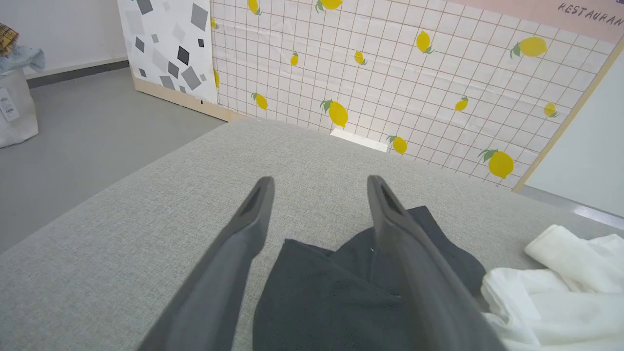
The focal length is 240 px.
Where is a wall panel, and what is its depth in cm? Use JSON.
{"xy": [415, 87], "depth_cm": 80.6}
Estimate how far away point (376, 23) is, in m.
0.76
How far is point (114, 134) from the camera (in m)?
1.00
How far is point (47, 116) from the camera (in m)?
1.03
